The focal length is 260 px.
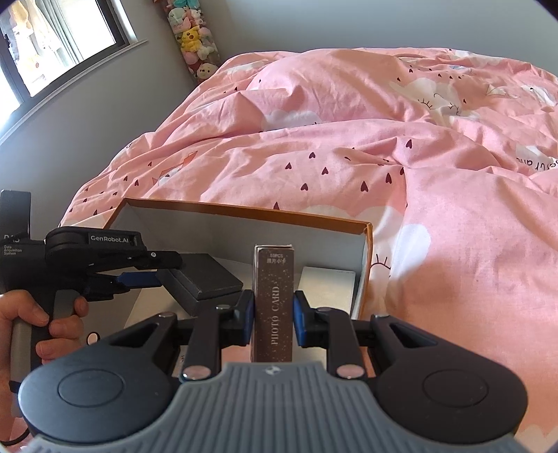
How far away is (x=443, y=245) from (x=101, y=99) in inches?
65.62

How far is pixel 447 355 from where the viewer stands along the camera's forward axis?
5.6cm

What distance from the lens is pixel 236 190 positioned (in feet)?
1.220

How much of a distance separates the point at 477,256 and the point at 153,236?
388 millimetres

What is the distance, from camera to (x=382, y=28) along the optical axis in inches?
44.55

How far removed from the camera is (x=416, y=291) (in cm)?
21.6

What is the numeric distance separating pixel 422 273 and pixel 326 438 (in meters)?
0.220

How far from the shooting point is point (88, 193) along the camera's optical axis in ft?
1.615

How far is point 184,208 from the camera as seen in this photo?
0.272 metres

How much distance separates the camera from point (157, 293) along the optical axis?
1.029 feet

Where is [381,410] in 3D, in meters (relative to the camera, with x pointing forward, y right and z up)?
(0.043, 0.021, -0.036)

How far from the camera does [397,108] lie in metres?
0.370

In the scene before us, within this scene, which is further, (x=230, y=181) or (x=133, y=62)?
(x=133, y=62)

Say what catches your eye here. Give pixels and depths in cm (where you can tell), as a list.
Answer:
- window (52, 45)
- black case (206, 275)
- orange-rimmed cardboard box (244, 209): 24.2 cm
- pink duvet (384, 157): 37.0 cm

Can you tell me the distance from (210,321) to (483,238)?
0.244m

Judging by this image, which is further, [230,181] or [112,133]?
[112,133]

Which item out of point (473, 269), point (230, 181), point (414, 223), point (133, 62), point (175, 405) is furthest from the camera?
point (133, 62)

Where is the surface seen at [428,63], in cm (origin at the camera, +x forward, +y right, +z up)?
(62.6, 50.3, 60.1)
